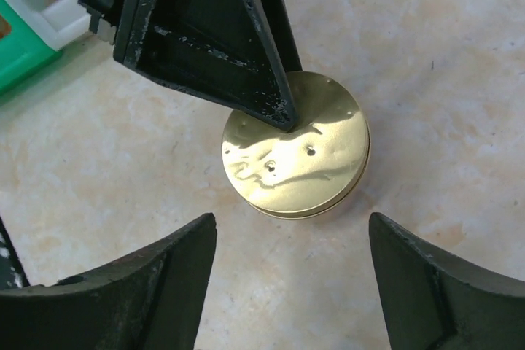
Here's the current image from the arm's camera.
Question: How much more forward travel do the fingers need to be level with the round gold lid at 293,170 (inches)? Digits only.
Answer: 1.2

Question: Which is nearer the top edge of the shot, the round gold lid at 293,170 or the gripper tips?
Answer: the round gold lid at 293,170

